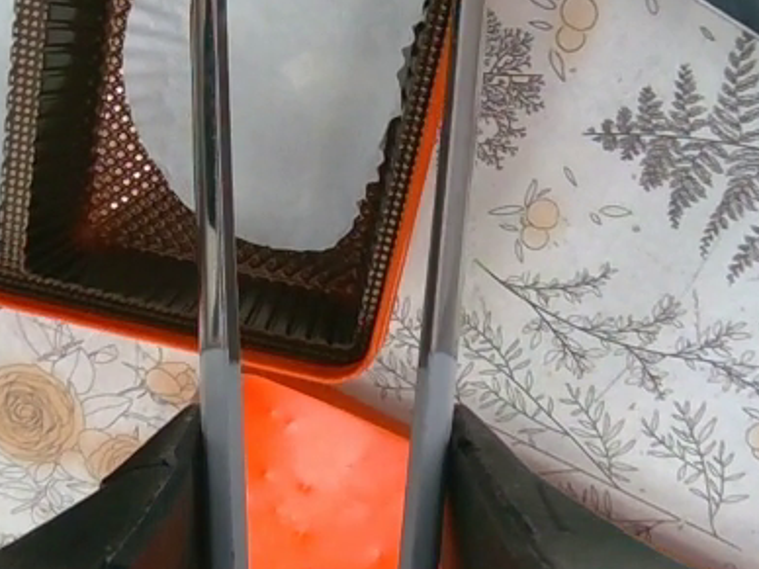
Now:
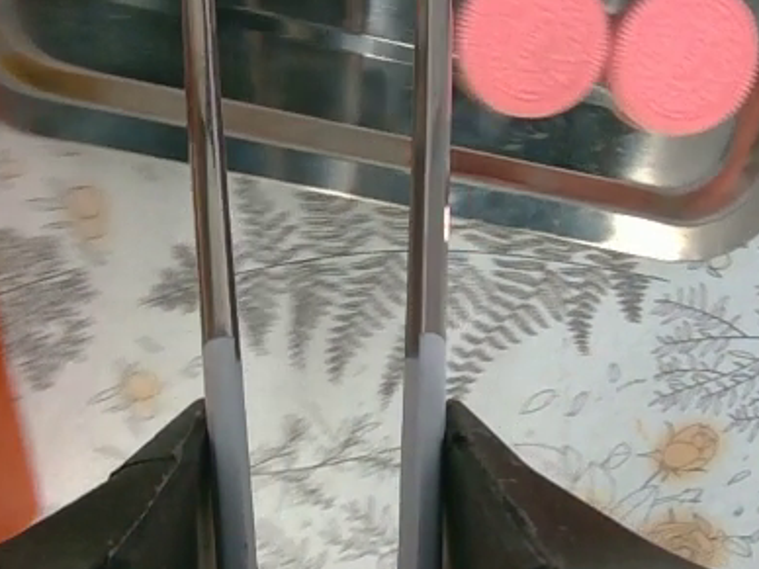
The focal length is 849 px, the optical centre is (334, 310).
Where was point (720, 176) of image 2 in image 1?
out of view
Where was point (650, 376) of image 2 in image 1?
out of view
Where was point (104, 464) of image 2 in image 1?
[470, 277]
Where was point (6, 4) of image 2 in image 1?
out of view
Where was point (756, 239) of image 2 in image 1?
out of view
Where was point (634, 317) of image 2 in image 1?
out of view
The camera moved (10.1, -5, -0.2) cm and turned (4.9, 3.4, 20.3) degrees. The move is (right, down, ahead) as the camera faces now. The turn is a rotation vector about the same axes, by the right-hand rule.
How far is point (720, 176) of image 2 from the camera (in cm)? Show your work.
Same point in image 1: out of view, so can't triangulate
Depth: about 25.9 cm
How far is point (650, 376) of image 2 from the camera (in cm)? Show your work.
Same point in image 1: out of view, so can't triangulate
Depth: about 27.9 cm
